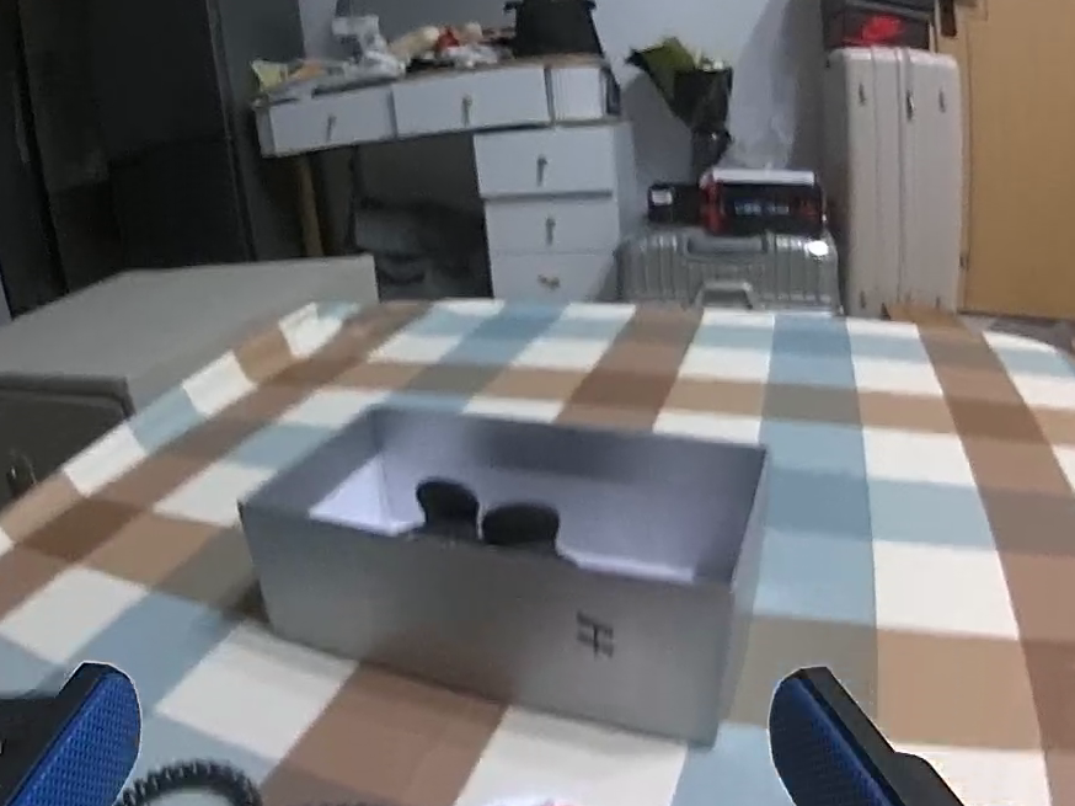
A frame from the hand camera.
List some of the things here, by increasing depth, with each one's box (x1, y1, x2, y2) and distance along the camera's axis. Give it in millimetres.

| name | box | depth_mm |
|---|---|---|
| gray rectangular box | [240, 405, 768, 743] | 213 |
| black round-topped object | [481, 503, 561, 553] | 287 |
| black round-topped object | [416, 479, 480, 540] | 310 |
| silver suitcase | [617, 229, 841, 314] | 1454 |
| white drawer cabinet | [392, 66, 550, 137] | 1648 |
| white drawer cabinet | [486, 196, 622, 253] | 1750 |
| white drawer cabinet | [261, 87, 395, 156] | 1787 |
| white drawer cabinet | [491, 250, 615, 303] | 1817 |

